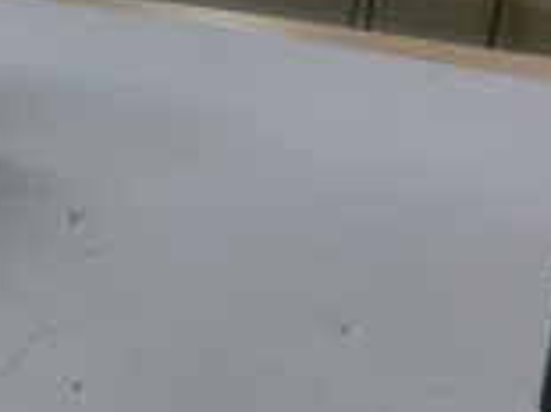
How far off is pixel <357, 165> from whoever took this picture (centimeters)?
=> ~32.4 cm
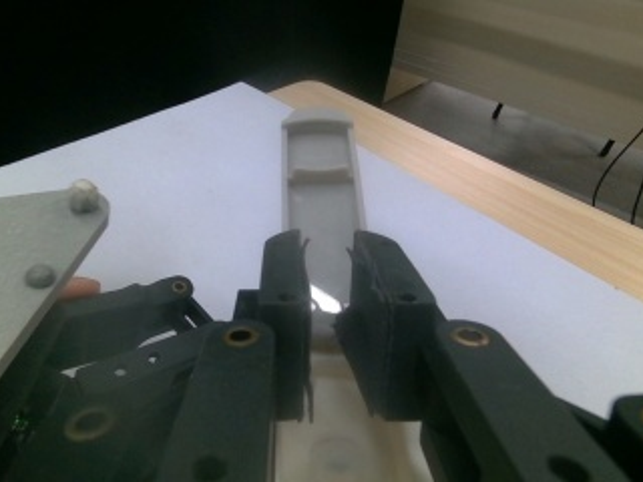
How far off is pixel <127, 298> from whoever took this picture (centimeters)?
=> ~13.0 cm
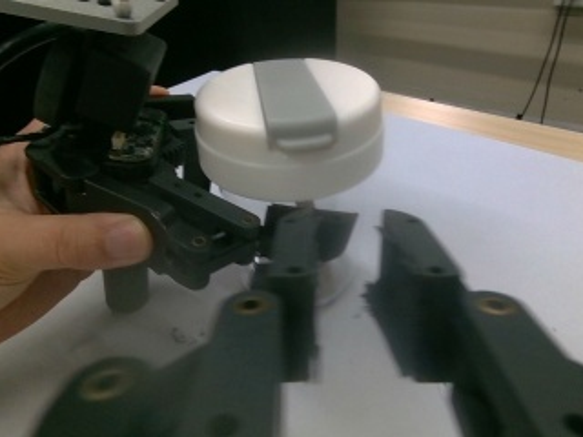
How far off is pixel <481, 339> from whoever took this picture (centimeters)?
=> ~5.9 cm
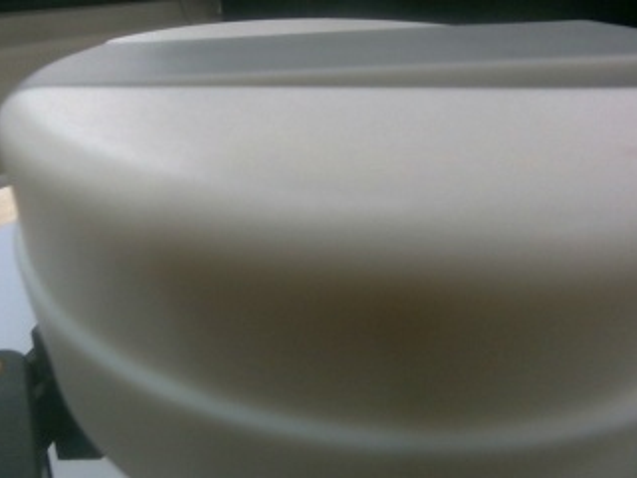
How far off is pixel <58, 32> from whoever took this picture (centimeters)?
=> ~119.3 cm
